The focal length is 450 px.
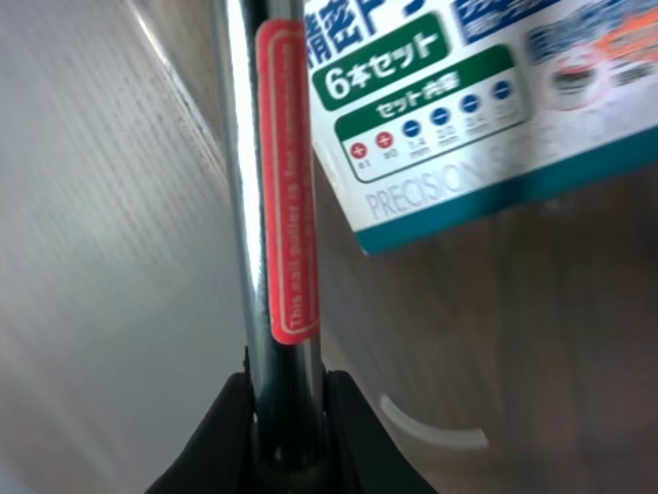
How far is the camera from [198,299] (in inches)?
6.42

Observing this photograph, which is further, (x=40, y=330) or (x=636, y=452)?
(x=40, y=330)

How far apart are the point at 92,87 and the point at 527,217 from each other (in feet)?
0.457

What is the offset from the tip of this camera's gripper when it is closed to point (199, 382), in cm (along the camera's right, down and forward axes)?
(-4.4, 2.2, 8.6)

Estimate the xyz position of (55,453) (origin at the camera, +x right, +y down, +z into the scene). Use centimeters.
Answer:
(-14.3, 10.8, 21.7)

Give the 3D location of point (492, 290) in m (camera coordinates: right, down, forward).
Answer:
(0.050, 0.013, 0.144)

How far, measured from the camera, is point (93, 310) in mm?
174

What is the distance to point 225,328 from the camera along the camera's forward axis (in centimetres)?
16.7

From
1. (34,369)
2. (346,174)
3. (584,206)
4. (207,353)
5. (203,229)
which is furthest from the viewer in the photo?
(34,369)

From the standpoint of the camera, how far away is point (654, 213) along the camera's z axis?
12.8 cm

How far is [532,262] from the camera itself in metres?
0.139

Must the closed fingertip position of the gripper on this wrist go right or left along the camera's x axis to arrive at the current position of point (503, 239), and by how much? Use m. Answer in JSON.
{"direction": "right", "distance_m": 0.061}

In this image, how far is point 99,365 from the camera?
186 mm

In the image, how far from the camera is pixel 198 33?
0.410 feet

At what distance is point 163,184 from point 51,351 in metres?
0.106

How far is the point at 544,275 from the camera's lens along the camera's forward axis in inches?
5.49

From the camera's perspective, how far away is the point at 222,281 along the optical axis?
0.158 metres

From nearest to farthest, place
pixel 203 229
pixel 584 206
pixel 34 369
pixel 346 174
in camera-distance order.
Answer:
pixel 346 174
pixel 584 206
pixel 203 229
pixel 34 369

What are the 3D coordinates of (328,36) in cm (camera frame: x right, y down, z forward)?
(0.0, -4.1, 8.7)

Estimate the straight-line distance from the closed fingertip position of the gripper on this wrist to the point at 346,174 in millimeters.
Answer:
53

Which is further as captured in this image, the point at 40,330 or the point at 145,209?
the point at 40,330

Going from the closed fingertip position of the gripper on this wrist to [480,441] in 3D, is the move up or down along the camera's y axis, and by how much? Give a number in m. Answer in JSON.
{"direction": "down", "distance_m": 0.037}

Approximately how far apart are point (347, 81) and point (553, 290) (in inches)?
3.69

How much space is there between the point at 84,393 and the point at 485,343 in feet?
0.570

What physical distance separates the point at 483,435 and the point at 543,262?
0.071 meters

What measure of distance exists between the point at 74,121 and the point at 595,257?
0.551ft

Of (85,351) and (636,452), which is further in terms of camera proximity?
(85,351)
